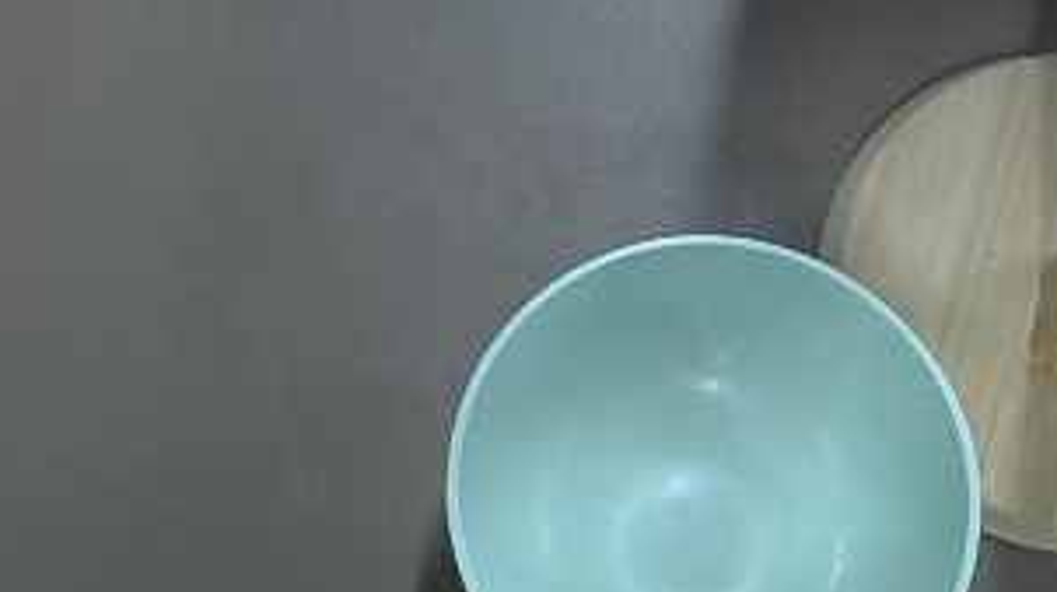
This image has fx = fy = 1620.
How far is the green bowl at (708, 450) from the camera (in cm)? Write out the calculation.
Real size ~ 13.4 cm
Opposite edges: (449, 499), (978, 499)
Size in the image = 978 - 449 = 529 px
Distance = focal length * real size / size in the image = 1620 * 13.4 / 529 = 41.0 cm
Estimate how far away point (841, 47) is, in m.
0.50
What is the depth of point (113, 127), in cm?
47.9
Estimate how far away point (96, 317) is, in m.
0.47
